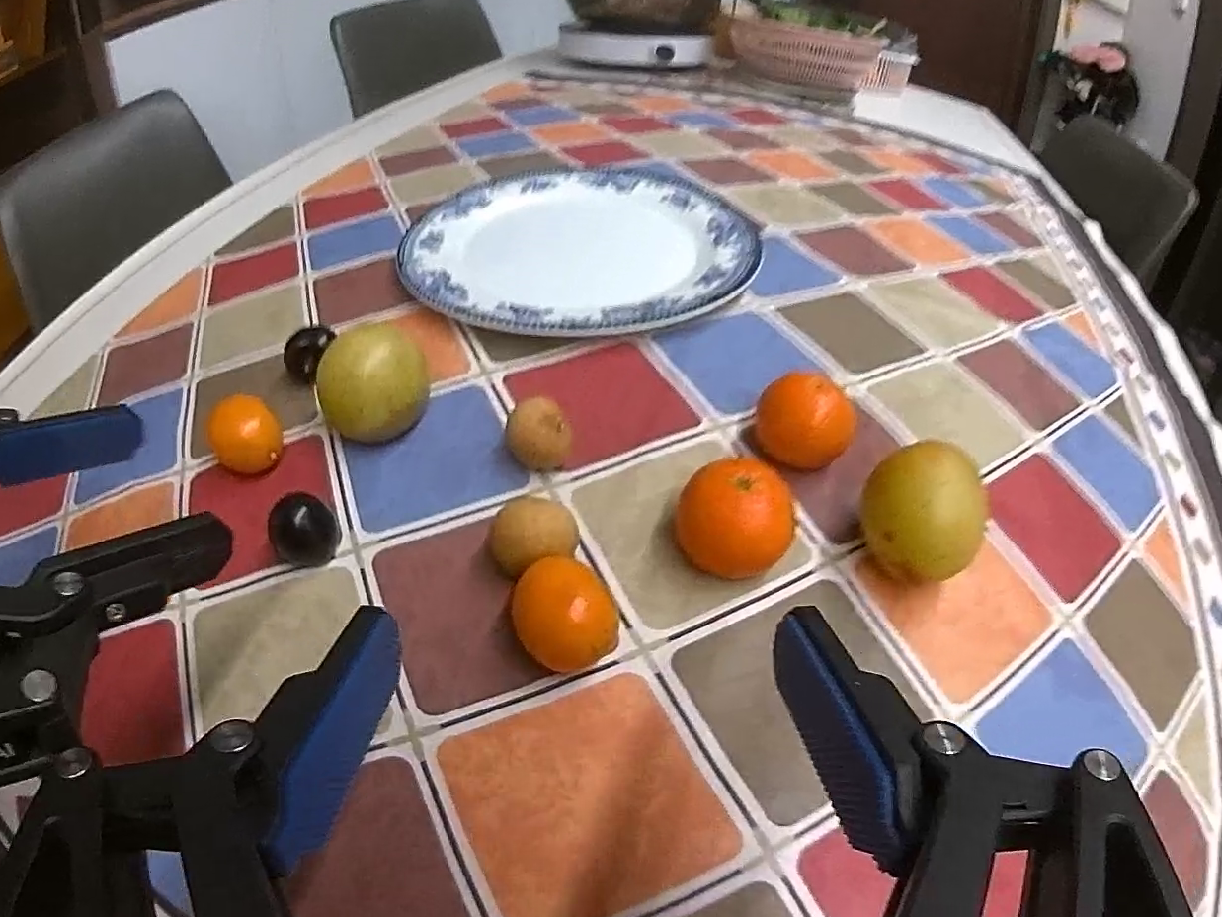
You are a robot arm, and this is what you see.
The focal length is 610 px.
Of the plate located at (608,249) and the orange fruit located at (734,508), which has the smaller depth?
The orange fruit, it seems.

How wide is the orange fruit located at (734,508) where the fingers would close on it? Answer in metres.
I'd estimate 0.039 metres.

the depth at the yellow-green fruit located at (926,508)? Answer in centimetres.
That's 17.4 centimetres.

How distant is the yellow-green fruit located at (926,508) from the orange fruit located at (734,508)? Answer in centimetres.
It comes to 6.4 centimetres.

